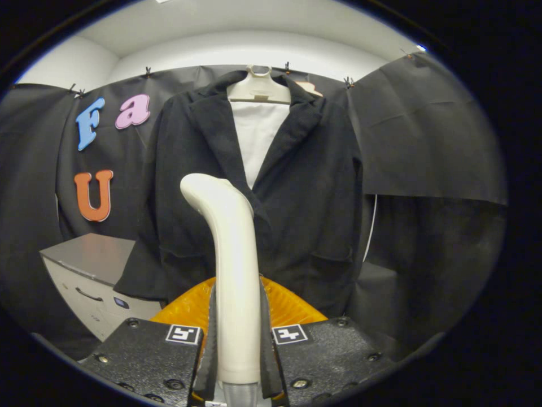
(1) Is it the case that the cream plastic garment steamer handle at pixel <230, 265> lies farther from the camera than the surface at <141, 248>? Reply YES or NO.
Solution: NO
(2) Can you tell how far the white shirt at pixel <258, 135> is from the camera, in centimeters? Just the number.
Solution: 29.5
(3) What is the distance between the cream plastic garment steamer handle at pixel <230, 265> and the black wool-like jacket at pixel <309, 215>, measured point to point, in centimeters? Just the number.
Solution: 21.6
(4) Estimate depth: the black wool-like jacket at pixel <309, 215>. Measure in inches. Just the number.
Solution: 11.8
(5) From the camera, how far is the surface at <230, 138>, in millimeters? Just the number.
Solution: 270
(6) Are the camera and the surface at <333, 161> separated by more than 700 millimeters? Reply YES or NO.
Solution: NO
